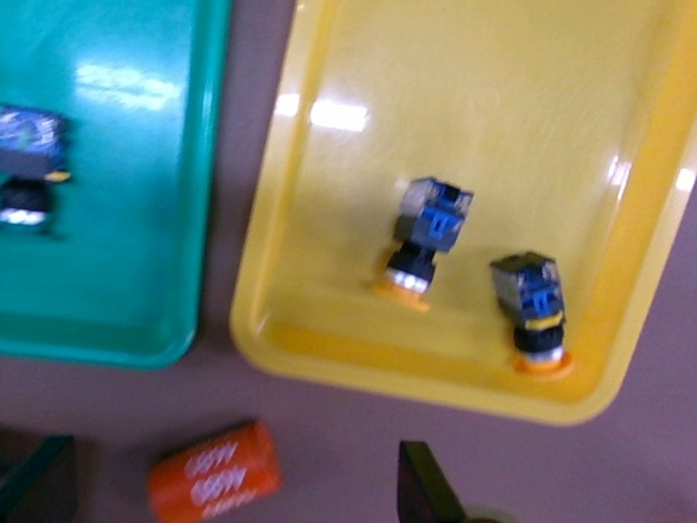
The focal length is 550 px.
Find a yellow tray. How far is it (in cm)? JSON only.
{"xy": [531, 60], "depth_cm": 34.6}
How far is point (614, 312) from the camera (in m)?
0.36
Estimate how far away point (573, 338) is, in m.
0.38
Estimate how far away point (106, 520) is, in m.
0.40
